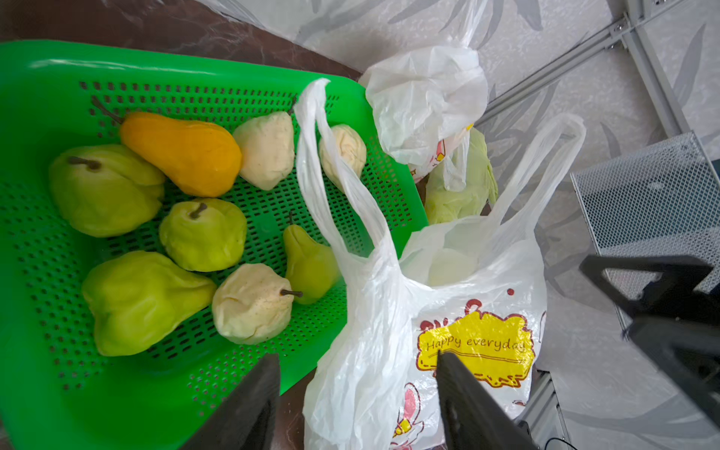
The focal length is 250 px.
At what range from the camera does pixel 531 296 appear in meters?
0.218

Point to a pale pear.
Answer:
(452,267)

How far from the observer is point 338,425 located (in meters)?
0.159

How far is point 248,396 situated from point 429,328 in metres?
0.175

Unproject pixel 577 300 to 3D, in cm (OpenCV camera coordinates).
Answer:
(56.9, 18.7, 65.5)

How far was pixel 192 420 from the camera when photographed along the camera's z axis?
0.171m

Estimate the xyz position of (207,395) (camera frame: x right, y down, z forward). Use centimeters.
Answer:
(-11.7, 12.4, 19.5)

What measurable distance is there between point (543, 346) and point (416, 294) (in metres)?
0.770

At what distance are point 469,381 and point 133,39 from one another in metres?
0.420

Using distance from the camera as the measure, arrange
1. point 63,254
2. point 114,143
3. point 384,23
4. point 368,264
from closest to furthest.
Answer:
point 368,264
point 63,254
point 114,143
point 384,23

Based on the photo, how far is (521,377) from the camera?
215mm

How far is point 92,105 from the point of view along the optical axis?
0.189 meters

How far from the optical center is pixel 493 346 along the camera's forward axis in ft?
0.717

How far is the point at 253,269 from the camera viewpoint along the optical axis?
0.768ft

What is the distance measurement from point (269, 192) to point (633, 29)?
2.733 feet

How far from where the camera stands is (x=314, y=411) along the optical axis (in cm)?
15.8

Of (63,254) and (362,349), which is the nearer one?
(362,349)
